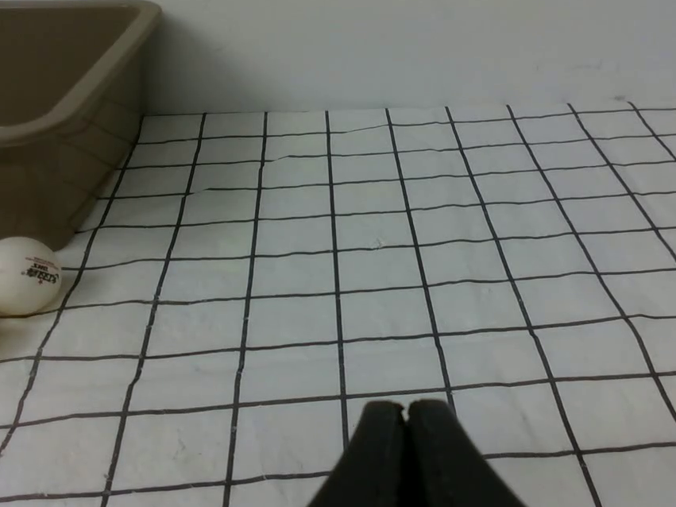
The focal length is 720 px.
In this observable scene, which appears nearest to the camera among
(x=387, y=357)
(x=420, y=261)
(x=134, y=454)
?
(x=134, y=454)

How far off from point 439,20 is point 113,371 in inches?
13.78

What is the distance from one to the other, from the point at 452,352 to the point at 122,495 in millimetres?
157

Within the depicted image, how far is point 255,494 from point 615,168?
33.4 centimetres

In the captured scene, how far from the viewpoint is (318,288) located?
0.393m

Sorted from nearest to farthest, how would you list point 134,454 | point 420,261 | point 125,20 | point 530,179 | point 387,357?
1. point 134,454
2. point 387,357
3. point 420,261
4. point 530,179
5. point 125,20

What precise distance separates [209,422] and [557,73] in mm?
394

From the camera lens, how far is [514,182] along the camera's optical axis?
47.6cm

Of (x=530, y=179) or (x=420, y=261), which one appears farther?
(x=530, y=179)

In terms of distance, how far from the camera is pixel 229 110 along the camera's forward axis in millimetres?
588

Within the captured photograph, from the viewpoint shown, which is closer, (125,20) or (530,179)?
(530,179)

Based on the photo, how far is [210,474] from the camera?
0.967 feet

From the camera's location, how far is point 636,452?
289 millimetres

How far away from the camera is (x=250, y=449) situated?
0.304 meters

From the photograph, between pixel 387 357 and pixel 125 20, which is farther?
pixel 125 20

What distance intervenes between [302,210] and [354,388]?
0.163 m

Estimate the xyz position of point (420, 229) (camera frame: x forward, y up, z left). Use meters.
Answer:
(0.434, 0.015, -0.050)

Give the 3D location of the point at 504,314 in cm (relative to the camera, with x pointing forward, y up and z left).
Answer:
(36.5, -3.1, -8.6)

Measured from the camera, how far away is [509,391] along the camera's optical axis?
0.320 meters

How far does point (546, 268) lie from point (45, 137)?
27.1 cm

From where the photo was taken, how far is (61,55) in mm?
549

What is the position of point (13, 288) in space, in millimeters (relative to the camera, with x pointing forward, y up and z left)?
(369, -17, 160)

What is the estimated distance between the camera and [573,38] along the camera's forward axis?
542 mm
